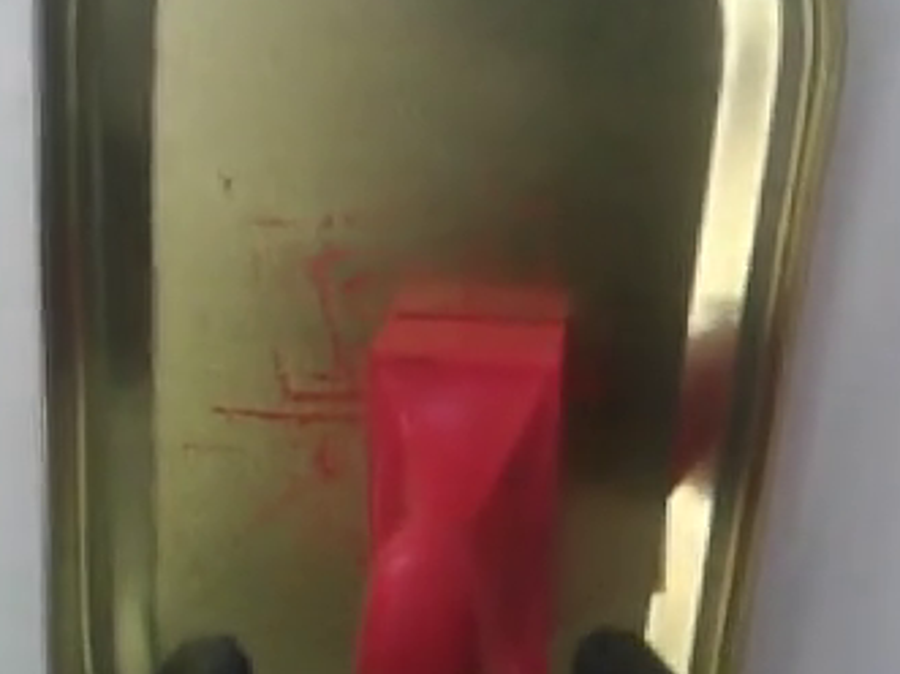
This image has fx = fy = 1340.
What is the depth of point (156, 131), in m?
0.164
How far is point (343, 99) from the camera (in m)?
0.158
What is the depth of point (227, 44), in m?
0.159
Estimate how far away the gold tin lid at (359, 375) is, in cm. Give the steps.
Physical span ≈ 9.1 cm
Opposite edges: (47, 375), (776, 375)
Span in the image = 776 - 47 = 729 px
Depth = focal length × physical span / span in the image = 1340 × 9.1 / 729 = 16.7 cm
